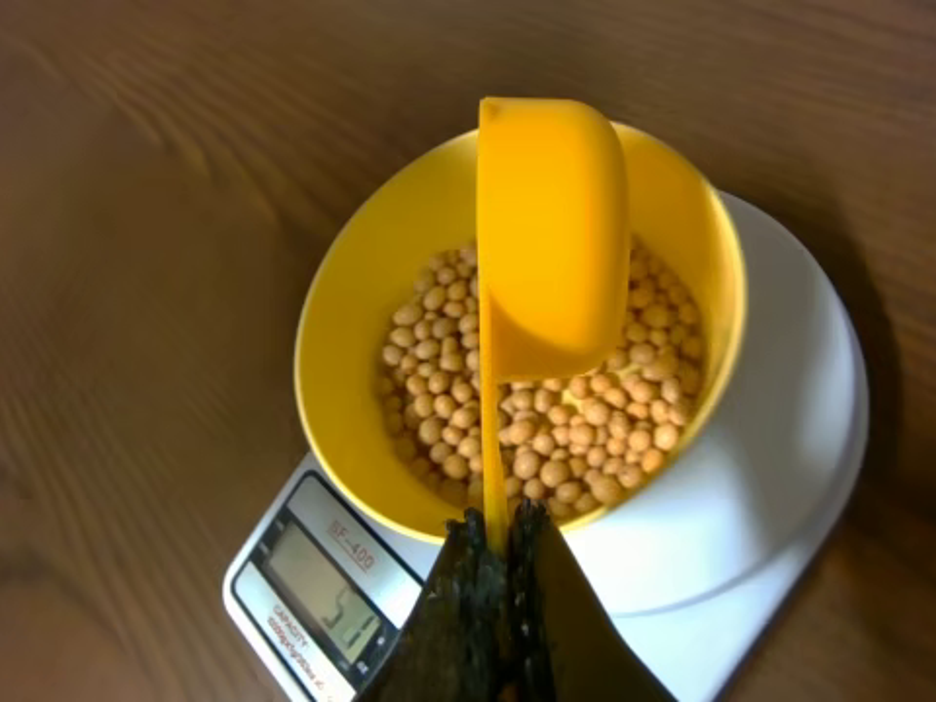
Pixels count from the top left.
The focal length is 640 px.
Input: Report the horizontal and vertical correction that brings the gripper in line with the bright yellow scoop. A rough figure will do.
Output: 1 centimetre to the right; 4 centimetres up
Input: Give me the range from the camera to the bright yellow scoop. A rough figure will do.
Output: 12 centimetres
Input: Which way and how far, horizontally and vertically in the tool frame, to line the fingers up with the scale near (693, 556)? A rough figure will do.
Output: 5 centimetres to the right, then 5 centimetres down
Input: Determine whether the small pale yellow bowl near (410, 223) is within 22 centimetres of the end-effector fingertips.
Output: yes
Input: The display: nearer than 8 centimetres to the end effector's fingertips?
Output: no
